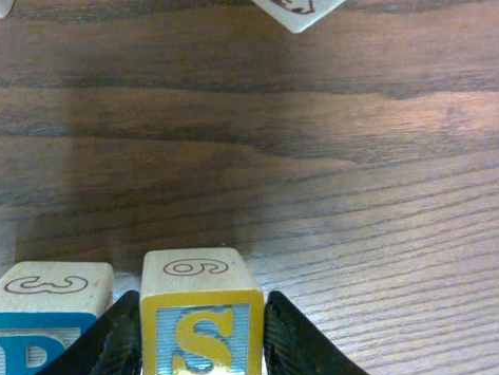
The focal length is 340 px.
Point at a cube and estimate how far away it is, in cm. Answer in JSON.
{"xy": [200, 289], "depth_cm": 8.1}
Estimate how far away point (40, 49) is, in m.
0.095
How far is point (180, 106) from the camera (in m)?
0.102
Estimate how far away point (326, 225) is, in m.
0.114
